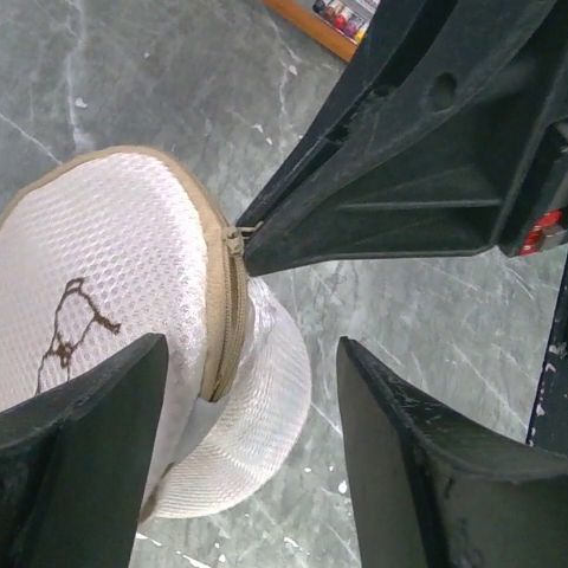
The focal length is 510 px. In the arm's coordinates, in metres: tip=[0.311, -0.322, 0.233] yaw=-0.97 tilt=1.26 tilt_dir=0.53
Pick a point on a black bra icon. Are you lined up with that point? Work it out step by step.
Black bra icon: pixel (65, 334)
Spot straight below the gripper: (245, 353)
Gap right in the picture ≈ -0.058 m
Gap up in the picture ≈ 0.012 m
Picture right, in the arm's axes = (cos(yaw), sin(yaw)) = (cos(-0.97), sin(-0.97)) = (0.565, -0.825)
Picture up, in the arm's axes = (-sin(yaw), cos(yaw)) = (0.825, 0.565)
Move = gap right · picture right + gap up · picture up = -0.058 · (0.565, -0.825) + 0.012 · (0.825, 0.565) = (-0.023, 0.055) m
New position = tip + move = (0.311, -0.322) + (-0.023, 0.055) = (0.288, -0.267) m
Distance to move = √((-0.023)² + 0.055²) = 0.060 m
Lined up (within 0.02 m)? 0.060 ≥ 0.02, so no
